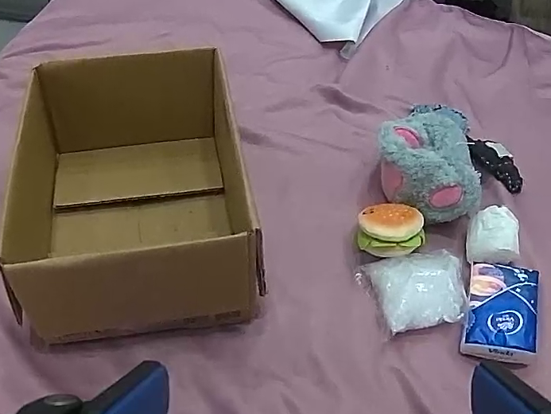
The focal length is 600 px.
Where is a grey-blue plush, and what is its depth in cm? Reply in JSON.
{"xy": [428, 168], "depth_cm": 44.4}
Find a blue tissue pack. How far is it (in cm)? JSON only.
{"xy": [499, 307], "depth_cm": 40.5}
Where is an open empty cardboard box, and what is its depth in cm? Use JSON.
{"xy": [126, 196], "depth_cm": 45.5}
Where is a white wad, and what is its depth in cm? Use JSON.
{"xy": [494, 233], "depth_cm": 44.1}
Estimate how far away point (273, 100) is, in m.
0.57
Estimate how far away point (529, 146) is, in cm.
57.5
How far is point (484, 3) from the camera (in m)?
1.18
